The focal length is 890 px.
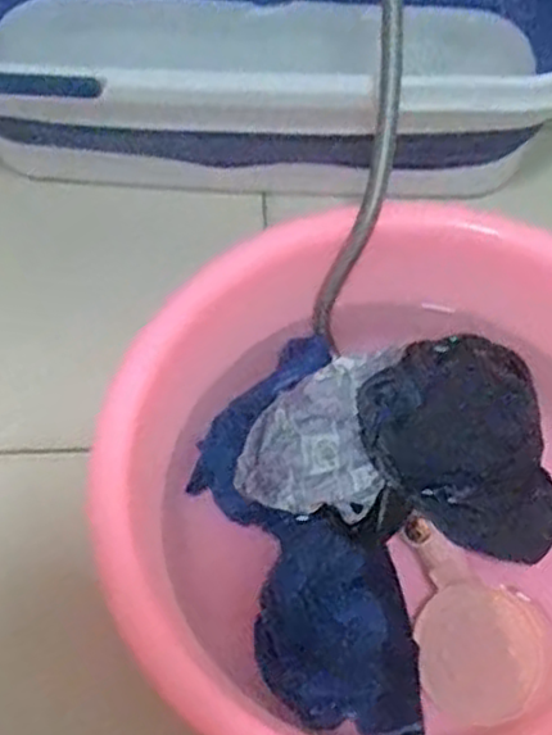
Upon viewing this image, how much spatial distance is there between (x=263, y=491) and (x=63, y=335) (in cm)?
42.8

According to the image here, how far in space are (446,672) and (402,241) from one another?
28.0cm

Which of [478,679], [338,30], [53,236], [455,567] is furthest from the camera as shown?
[53,236]

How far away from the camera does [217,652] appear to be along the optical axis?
0.535m

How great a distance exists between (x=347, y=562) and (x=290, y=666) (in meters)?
0.078

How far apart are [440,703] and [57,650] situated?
288 mm

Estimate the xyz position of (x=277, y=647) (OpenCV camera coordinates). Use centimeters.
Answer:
(0.1, 17.7, 54.6)

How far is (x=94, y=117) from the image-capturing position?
2.080ft

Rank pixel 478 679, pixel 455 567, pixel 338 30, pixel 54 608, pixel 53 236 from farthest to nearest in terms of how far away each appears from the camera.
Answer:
pixel 53 236 → pixel 338 30 → pixel 54 608 → pixel 455 567 → pixel 478 679

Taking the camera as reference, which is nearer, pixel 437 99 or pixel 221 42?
pixel 437 99

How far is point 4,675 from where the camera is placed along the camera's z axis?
2.062ft

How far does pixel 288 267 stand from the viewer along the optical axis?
600mm

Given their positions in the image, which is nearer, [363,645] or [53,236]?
[363,645]

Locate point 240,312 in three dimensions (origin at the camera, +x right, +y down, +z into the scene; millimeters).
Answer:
(-24, -35, 598)

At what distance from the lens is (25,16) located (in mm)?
777

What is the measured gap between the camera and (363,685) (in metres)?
0.534

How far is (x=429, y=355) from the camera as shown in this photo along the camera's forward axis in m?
0.626

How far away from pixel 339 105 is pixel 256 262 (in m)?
0.123

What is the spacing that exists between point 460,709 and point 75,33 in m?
0.625

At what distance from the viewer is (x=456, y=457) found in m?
0.601

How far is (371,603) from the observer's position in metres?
0.564

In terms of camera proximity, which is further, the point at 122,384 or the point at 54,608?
the point at 54,608

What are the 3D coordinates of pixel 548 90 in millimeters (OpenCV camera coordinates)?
(179, -180, 615)
